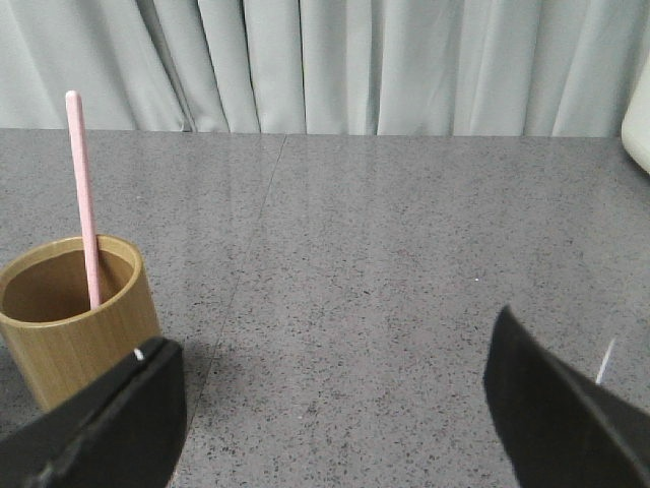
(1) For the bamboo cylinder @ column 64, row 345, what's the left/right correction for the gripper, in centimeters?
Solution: That's 13.8 centimeters to the left.
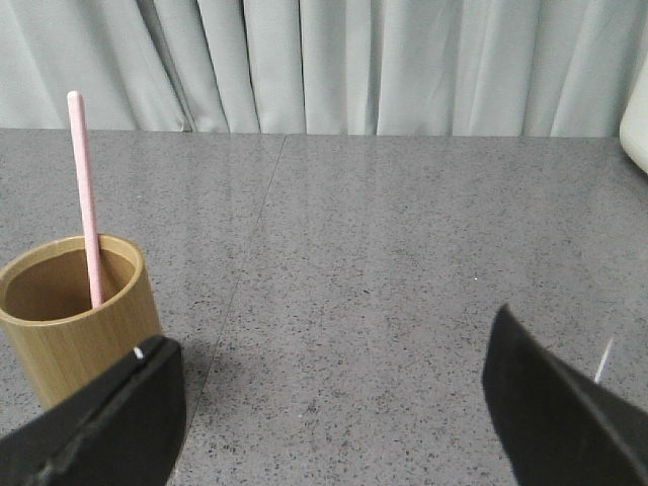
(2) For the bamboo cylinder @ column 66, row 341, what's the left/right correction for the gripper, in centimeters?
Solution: That's 13.7 centimeters to the left.
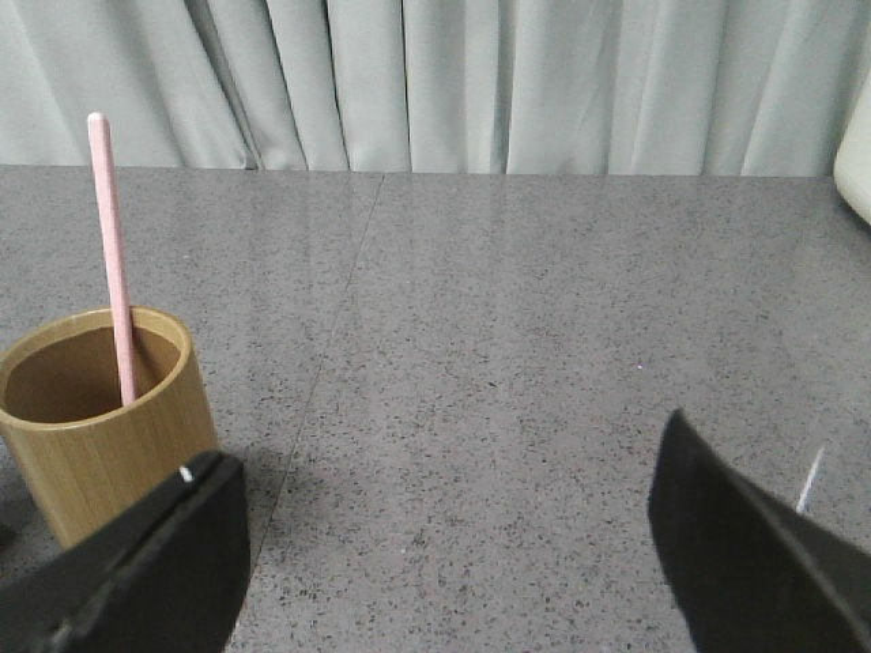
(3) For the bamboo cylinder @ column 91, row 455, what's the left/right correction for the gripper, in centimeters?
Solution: That's 13.6 centimeters to the left.
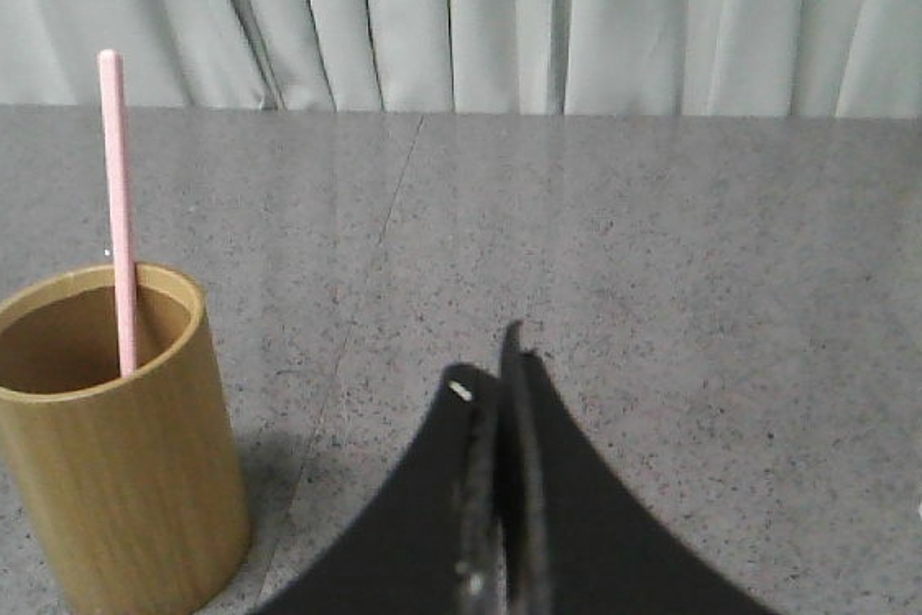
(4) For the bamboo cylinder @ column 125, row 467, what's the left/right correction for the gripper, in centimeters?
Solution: That's 13.0 centimeters to the left.
